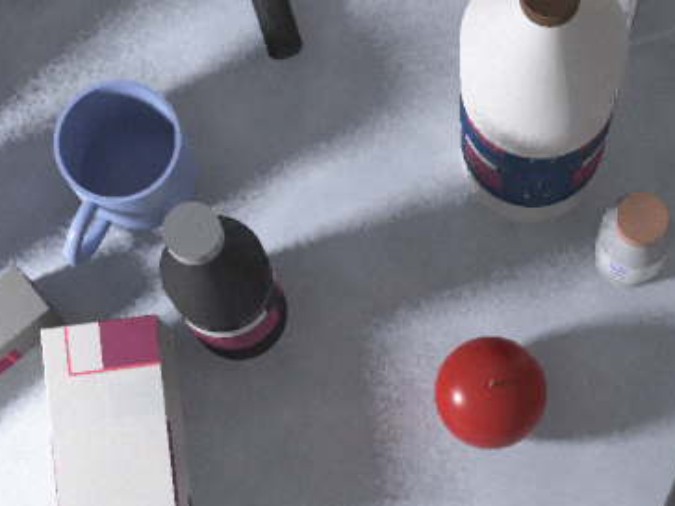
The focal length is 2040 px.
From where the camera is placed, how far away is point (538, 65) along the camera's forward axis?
3.344 ft

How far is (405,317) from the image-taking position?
49.87 inches

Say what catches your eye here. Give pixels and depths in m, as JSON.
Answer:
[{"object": "mug", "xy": [121, 160], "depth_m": 1.295}, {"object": "charger", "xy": [275, 17], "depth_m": 1.288}, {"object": "bottle", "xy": [538, 86], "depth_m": 1.030}]

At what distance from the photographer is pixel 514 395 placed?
119.1 cm

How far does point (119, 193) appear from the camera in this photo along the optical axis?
4.234 ft

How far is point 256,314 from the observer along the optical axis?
3.819ft

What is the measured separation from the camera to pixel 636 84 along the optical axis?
1.290m

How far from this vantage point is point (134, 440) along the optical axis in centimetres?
118.4
